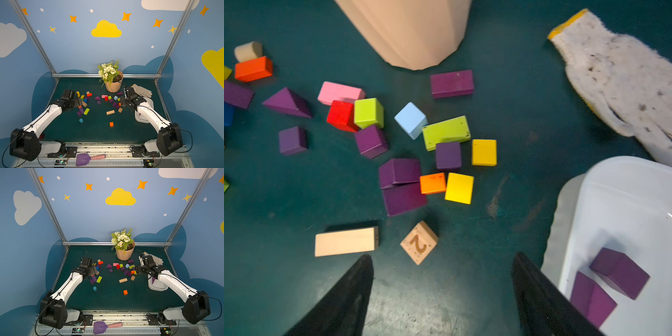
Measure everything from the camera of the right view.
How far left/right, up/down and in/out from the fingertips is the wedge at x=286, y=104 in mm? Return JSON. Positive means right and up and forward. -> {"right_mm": -216, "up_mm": 34, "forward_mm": 205}
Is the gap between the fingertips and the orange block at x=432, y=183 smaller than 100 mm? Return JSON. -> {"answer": false}
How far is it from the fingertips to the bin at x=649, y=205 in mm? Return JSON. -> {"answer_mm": 283}
